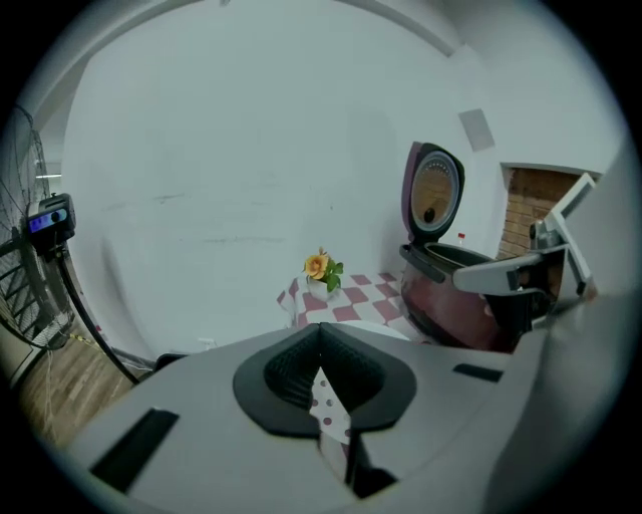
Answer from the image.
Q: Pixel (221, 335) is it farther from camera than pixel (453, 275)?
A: Yes.
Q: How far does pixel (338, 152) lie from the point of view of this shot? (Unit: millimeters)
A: The range from the camera to pixel (338, 152) is 436mm.
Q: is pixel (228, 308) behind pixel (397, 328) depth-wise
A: Yes.
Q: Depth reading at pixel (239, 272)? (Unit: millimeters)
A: Measured from the camera, pixel (239, 272) is 491mm away.
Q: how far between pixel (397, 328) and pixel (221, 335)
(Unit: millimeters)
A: Pixel (221, 335) lies at a distance from pixel (397, 328) of about 687mm.
